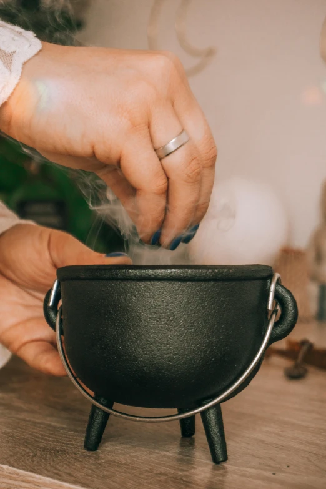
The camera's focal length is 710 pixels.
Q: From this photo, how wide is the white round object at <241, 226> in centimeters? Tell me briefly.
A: The span of the white round object at <241, 226> from edge to edge is 7.9 centimeters.
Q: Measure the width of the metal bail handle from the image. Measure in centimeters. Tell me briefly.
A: The real-world width of the metal bail handle is close to 10.0 centimeters.
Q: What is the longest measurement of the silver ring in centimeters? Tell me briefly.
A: The length of the silver ring is about 2.3 centimeters.
